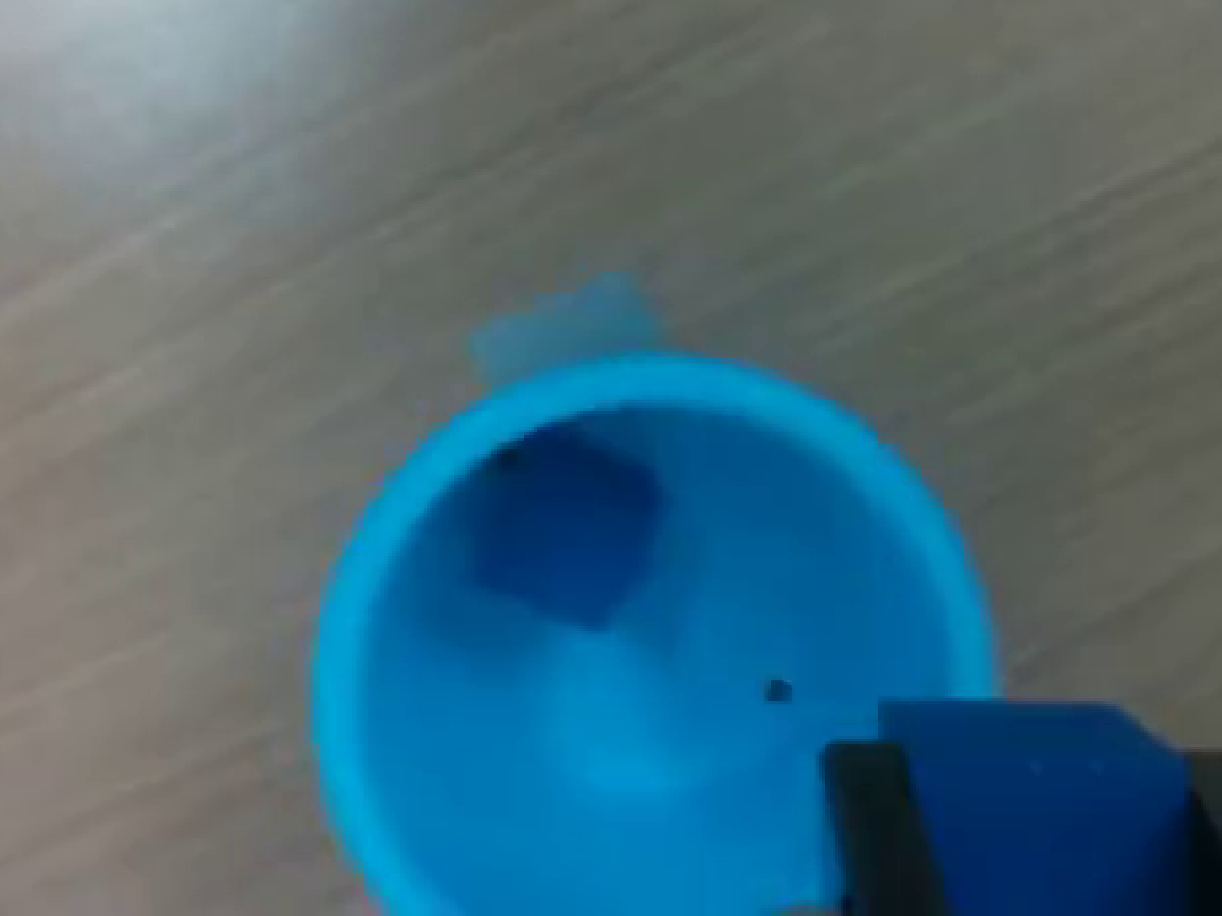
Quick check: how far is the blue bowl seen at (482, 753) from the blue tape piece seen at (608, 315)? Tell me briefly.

About 3.2 inches.

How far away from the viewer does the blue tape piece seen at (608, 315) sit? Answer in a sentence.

It's about 12.2 inches away.

